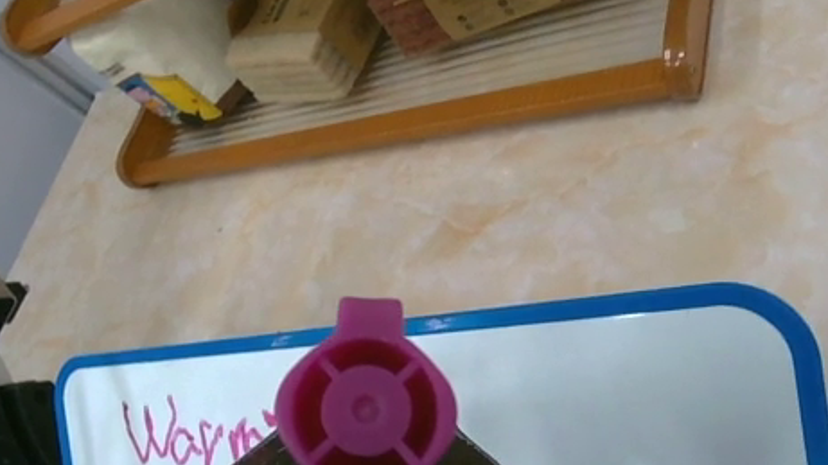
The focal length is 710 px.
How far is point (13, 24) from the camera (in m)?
0.55
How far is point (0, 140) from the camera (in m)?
0.80
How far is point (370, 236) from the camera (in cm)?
46.0
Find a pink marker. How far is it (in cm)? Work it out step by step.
Location: (367, 412)
Endpoints: (288, 447), (430, 361)
Apparent size = √((430 − 288)² + (447 − 361)²) = 166 px
Real size ≈ 1.7 cm
Depth = focal length × real size ÷ apparent size = 710 × 1.7 ÷ 166 = 7.3 cm
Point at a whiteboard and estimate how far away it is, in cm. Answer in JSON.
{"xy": [670, 406], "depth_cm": 18.0}
